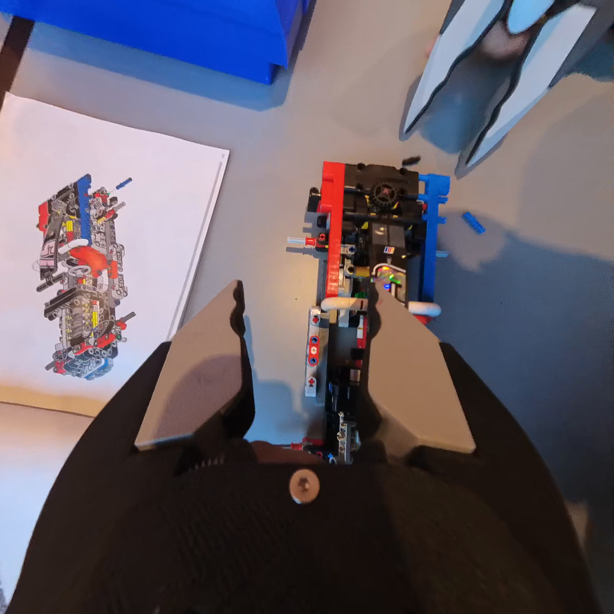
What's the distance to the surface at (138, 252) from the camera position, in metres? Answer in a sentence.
The surface at (138, 252) lies at roughly 0.217 m from the camera.
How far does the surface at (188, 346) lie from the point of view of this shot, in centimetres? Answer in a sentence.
The camera sees the surface at (188, 346) at a depth of 8.8 cm.
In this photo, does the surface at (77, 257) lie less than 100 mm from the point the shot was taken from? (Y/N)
N
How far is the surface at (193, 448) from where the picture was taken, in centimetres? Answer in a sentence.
The distance between the lens and the surface at (193, 448) is 6.2 cm.
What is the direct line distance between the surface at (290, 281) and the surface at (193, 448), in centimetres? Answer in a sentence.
As the crow flies, the surface at (290, 281) to the surface at (193, 448) is 17.3 cm.
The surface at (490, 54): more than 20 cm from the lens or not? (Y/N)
Y
